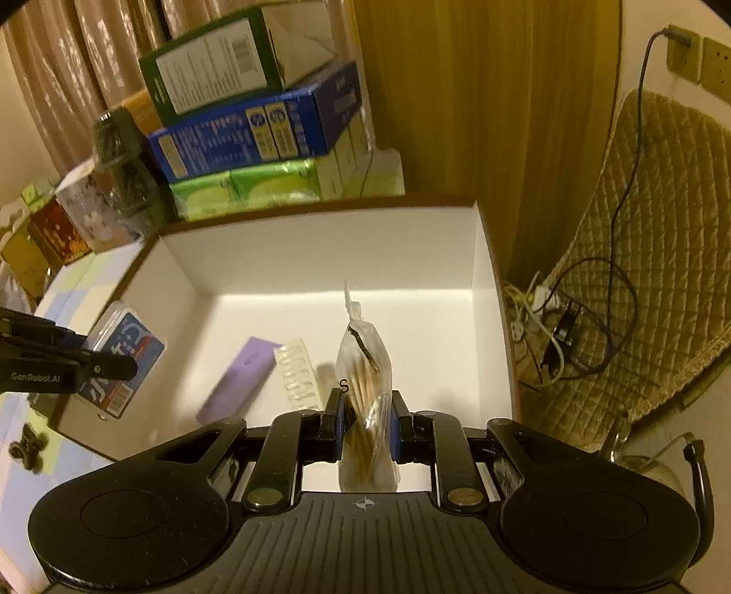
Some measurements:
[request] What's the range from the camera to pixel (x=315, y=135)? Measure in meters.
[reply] Close to 0.371 m.
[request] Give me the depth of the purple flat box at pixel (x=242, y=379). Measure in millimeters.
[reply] Around 304 mm.
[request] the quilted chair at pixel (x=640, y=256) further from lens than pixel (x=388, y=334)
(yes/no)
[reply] yes
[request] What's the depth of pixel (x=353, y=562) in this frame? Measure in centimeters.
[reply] It's about 4.2 cm away.
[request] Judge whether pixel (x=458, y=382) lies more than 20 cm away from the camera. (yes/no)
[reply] yes
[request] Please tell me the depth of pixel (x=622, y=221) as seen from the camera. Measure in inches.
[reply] It's roughly 18.0 in from the lens.
